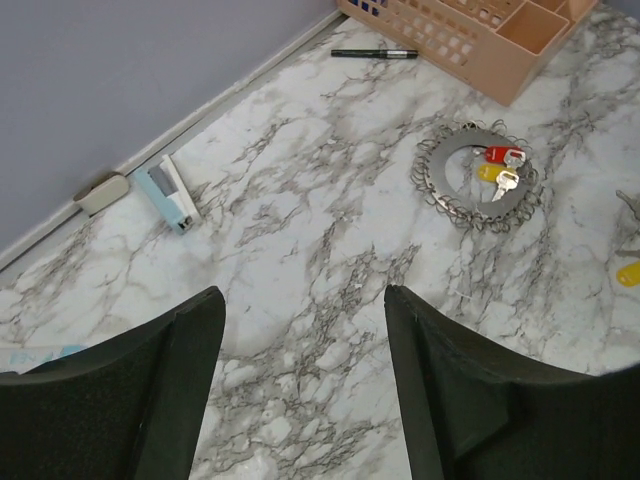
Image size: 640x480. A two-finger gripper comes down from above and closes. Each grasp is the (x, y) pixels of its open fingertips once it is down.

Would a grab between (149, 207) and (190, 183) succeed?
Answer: Yes

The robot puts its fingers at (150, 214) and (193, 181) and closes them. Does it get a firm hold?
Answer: Yes

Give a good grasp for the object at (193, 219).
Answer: [[147, 211], [195, 186]]

